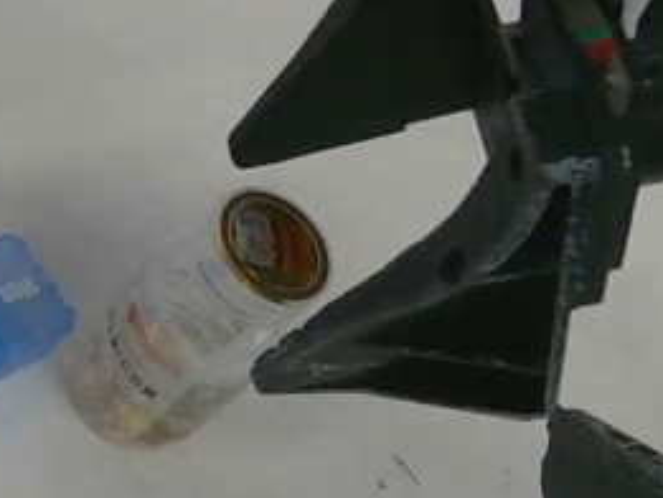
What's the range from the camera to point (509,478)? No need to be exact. 0.43 metres
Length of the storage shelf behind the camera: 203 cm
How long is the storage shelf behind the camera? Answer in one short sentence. The storage shelf is 203 cm long.
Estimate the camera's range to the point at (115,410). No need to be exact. 0.31 metres
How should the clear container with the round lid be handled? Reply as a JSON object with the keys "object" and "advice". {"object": "clear container with a round lid", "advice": "Grip it gently but firmly around its body, and avoid squeezing too hard in case it cracks or dents."}
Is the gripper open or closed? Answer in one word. Open
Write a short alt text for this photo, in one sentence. A black robot gripper reaches toward a clear jar with a gold-rimmed lid on a white surface.
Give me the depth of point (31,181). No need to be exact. 0.37 metres
